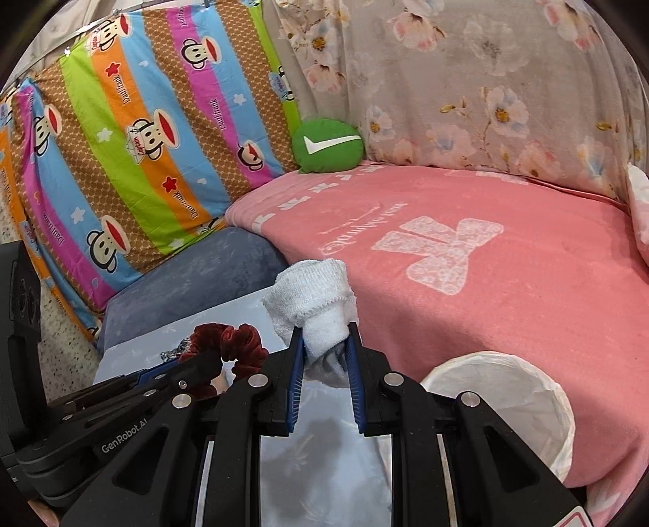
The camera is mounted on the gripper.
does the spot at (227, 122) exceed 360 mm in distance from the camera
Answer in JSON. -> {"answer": true}
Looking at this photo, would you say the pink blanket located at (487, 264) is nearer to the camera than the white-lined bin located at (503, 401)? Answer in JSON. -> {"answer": false}
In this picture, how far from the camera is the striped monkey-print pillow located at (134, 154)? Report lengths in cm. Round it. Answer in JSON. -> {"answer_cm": 67}
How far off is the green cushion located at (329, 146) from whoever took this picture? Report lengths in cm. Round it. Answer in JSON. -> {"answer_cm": 111}
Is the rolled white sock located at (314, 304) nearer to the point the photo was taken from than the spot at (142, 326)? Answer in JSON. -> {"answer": true}
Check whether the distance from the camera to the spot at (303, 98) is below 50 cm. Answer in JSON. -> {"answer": false}
